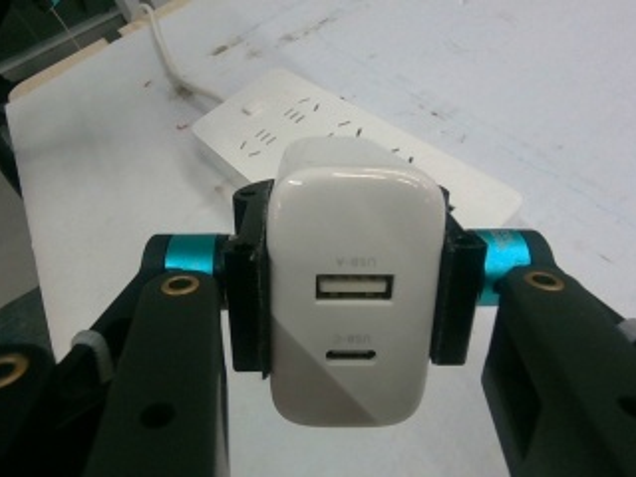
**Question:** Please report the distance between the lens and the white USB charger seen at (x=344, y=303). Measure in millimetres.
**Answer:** 90 mm.

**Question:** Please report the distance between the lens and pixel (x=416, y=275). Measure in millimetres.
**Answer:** 88 mm.

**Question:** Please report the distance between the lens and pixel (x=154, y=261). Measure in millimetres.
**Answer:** 89 mm.

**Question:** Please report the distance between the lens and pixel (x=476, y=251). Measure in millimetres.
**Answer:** 87 mm.

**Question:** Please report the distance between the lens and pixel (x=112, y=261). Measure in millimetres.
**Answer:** 292 mm.

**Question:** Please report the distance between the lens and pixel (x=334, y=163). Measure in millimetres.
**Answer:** 84 mm.

